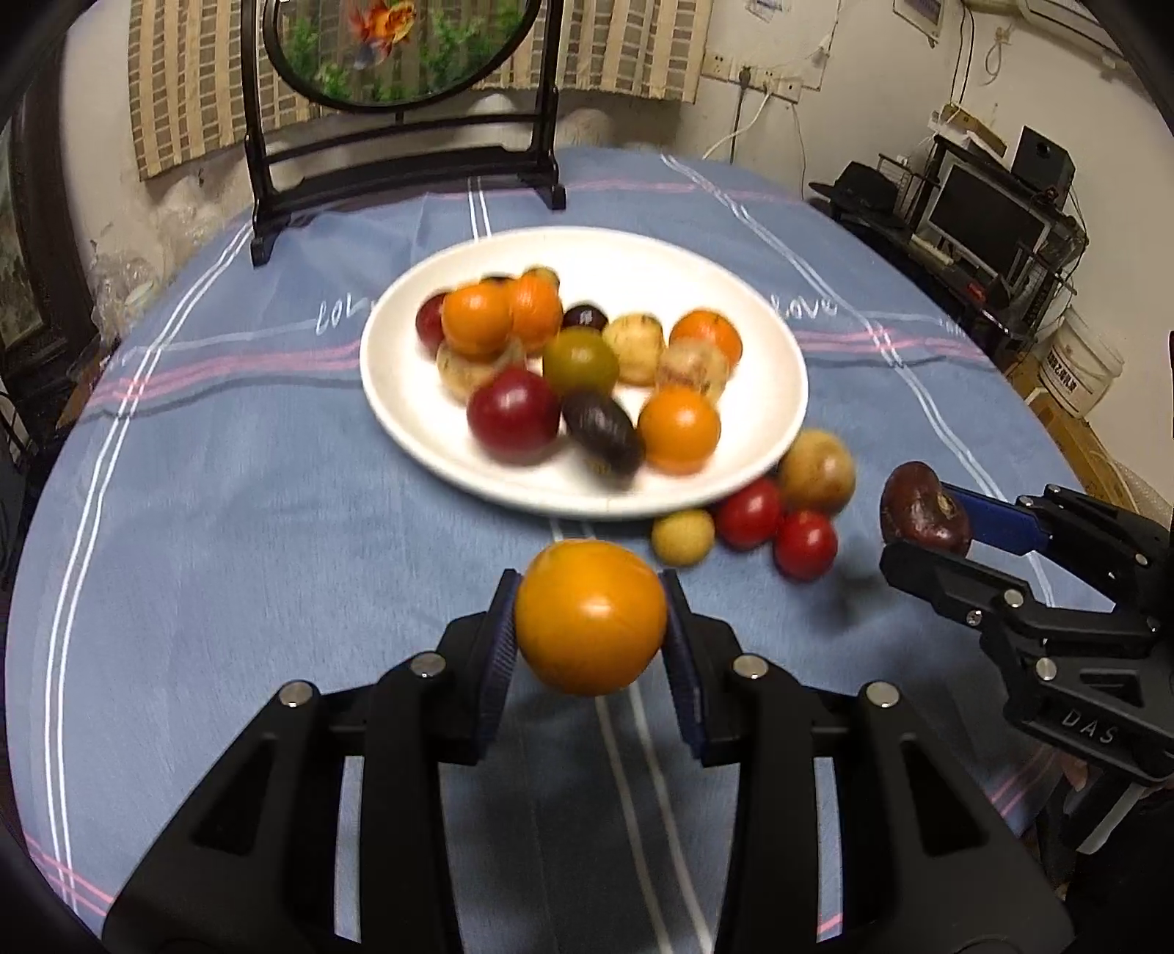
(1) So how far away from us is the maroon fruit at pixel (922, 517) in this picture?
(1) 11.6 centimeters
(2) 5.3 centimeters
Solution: (1) 11.6 centimeters
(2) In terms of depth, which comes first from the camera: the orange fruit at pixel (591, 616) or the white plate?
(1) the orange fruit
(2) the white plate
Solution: (1) the orange fruit
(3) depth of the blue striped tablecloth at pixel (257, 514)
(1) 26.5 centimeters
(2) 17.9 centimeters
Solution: (2) 17.9 centimeters
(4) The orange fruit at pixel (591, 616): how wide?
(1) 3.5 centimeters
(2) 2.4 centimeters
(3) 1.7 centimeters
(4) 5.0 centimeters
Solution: (1) 3.5 centimeters
